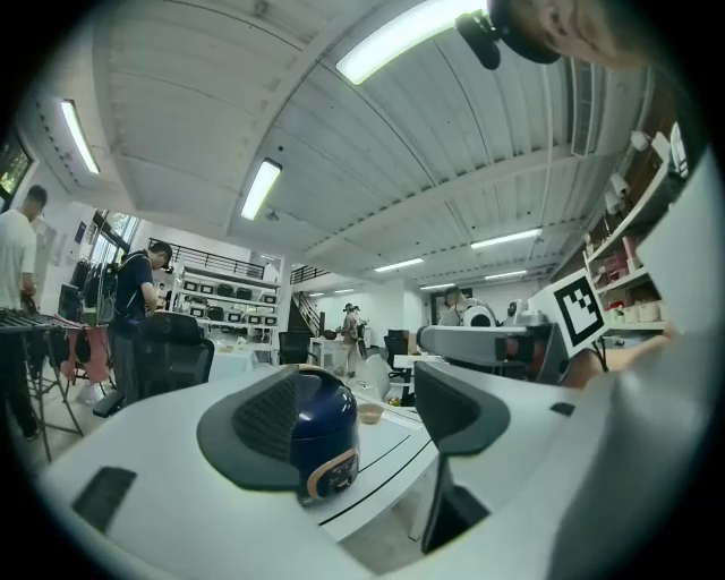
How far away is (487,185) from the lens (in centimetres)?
152.9

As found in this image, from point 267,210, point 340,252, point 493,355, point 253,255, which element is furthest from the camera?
point 253,255

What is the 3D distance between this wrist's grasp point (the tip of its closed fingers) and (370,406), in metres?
0.69

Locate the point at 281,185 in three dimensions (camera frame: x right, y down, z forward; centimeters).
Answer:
(-102.2, -128.5, 191.6)

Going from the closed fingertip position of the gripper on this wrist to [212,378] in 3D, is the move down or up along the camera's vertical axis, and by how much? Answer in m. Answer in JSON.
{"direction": "down", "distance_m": 1.113}

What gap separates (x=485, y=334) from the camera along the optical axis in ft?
0.38

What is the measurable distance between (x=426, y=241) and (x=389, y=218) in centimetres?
133.5

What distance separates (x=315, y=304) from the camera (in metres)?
6.08

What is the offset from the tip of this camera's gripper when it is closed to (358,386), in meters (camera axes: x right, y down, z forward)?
(-0.045, 1.751, 2.629)

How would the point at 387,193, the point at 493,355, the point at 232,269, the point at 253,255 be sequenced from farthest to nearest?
1. the point at 253,255
2. the point at 232,269
3. the point at 387,193
4. the point at 493,355

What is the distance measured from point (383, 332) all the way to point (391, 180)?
409.3 centimetres

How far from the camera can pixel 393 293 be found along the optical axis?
4.92m

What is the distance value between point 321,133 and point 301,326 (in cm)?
572.9

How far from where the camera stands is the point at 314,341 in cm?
361.3

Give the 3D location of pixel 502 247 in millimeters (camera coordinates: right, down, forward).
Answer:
(3219, -839, 3189)

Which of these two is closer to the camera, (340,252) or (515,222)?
(515,222)

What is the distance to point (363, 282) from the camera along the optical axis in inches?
205.36

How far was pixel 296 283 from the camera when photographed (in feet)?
19.80

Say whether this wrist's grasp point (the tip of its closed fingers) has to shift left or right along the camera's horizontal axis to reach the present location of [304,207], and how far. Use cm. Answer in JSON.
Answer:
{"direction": "left", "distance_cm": 86.8}

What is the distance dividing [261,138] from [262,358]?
3.72m

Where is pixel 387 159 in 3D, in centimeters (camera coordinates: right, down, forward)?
(29.2, -134.1, 157.7)

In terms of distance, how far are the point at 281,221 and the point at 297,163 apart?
4.372 feet

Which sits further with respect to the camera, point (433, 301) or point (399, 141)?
point (433, 301)

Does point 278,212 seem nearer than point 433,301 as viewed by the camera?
Yes

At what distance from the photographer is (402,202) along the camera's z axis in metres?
2.21

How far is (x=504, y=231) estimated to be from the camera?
8.606ft

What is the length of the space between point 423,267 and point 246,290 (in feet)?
14.31
